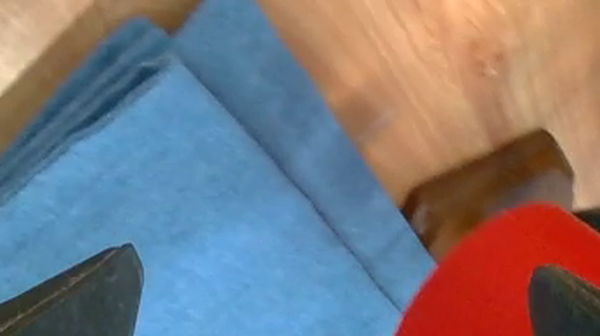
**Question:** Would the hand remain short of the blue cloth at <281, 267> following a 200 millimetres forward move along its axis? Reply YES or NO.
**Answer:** NO

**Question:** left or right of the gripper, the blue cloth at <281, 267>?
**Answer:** Left

